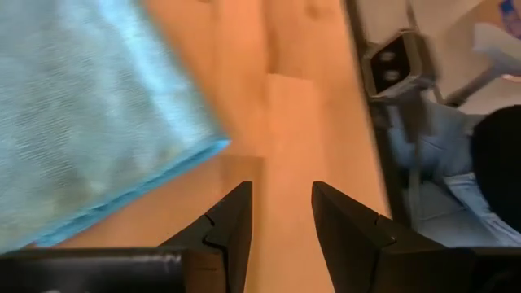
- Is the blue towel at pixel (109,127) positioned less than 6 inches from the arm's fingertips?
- yep
